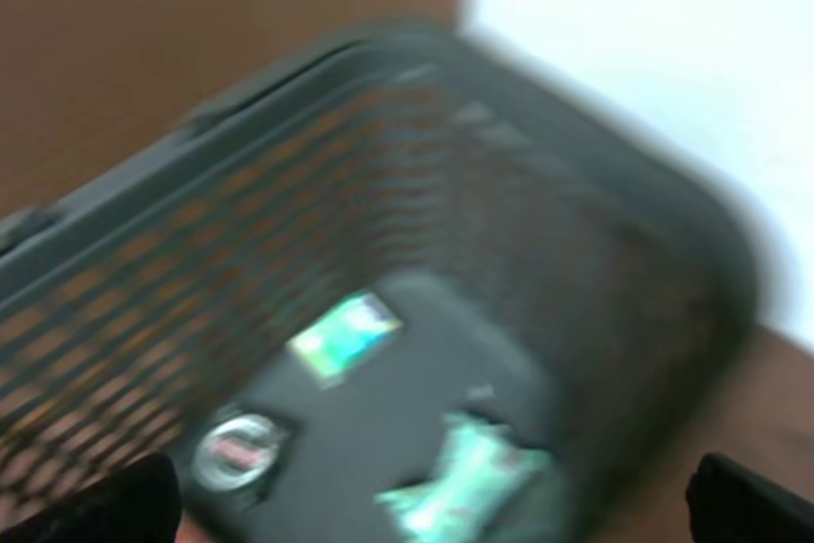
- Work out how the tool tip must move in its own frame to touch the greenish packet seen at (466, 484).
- 29 millimeters to the right; 244 millimeters down; 240 millimeters forward
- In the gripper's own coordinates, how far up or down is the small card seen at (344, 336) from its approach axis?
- 171 millimeters down
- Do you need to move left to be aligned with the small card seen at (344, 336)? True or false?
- true
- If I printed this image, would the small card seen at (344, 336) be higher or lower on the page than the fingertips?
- higher
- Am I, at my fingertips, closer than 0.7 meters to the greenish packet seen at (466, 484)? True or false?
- true
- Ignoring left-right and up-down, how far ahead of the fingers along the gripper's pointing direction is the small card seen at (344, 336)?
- 344 millimeters
